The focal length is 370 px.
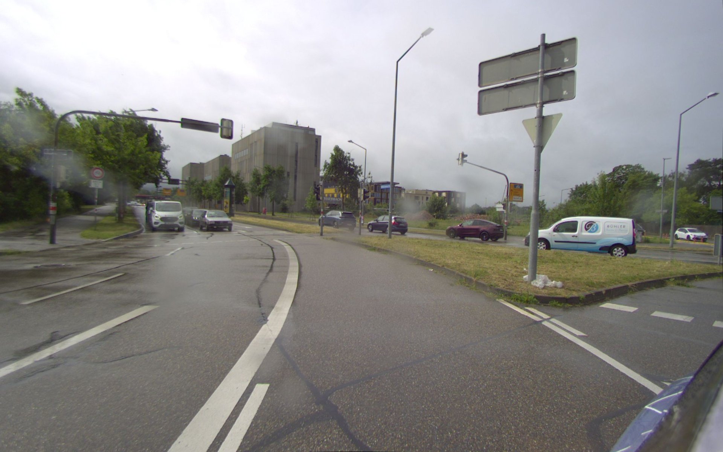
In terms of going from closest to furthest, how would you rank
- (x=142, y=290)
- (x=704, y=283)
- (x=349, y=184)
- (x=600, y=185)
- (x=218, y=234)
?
(x=142, y=290), (x=704, y=283), (x=218, y=234), (x=600, y=185), (x=349, y=184)

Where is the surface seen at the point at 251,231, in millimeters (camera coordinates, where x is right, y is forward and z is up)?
(-7118, 25284, -643)

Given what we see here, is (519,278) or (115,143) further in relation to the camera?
(115,143)

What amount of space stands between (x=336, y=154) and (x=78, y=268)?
4019 centimetres

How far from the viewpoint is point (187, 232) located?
23.4 meters

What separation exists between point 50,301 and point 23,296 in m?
0.72

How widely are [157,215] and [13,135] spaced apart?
10219 millimetres

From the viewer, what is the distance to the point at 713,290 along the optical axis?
8.60 meters

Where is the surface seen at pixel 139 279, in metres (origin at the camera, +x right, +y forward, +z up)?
(-4.70, 8.09, -1.20)

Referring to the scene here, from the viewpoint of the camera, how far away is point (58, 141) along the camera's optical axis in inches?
917

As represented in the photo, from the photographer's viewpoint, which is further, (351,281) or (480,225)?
(480,225)

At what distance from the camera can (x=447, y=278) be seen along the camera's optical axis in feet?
28.9

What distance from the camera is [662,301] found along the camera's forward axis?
7096 millimetres

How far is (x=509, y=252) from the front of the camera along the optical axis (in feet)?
45.3

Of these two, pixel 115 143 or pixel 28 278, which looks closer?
pixel 28 278

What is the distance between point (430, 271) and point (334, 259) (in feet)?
11.1

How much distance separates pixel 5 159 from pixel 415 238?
82.8 feet

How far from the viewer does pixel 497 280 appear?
25.3 ft

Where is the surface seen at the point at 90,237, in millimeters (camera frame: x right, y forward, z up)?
(-12733, 17865, -749)

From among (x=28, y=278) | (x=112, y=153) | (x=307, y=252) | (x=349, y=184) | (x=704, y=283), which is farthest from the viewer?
(x=349, y=184)

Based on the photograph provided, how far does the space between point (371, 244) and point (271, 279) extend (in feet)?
25.9

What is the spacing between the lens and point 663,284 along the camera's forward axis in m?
9.50

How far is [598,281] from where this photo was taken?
792 centimetres
